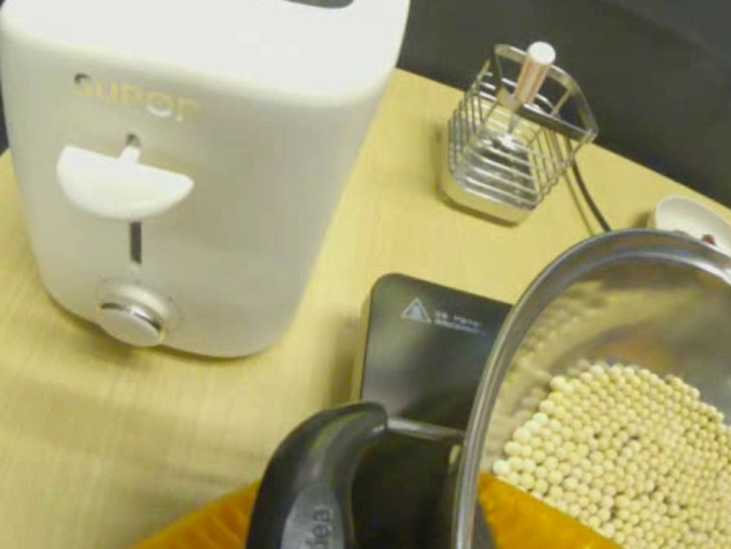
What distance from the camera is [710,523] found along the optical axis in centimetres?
17.8

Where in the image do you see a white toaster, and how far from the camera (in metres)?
(201,126), 0.130 metres

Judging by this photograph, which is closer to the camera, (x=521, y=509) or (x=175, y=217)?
(x=521, y=509)

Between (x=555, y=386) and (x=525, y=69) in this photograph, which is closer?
(x=555, y=386)

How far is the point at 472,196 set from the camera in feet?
1.209

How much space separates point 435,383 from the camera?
21.4 centimetres

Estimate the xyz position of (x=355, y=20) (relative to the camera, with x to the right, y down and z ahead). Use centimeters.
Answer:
(-0.4, -9.3, 15.0)

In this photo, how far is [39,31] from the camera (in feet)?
0.347

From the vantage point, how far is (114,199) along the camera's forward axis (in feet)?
0.427

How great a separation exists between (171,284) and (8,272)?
130 millimetres

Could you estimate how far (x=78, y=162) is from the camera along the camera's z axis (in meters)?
0.129

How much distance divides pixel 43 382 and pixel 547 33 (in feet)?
1.828

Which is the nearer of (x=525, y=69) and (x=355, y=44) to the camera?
(x=355, y=44)

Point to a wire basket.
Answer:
(510, 142)

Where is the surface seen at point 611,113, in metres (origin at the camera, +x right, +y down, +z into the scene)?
(0.293, -0.215, 0.543)

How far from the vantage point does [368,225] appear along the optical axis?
345 millimetres

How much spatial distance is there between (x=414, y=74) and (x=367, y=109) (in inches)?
16.58

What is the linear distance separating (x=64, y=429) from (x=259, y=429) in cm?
9.5

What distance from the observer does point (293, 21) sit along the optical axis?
0.445 feet

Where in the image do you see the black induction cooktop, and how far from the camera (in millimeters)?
(424, 344), 226 millimeters
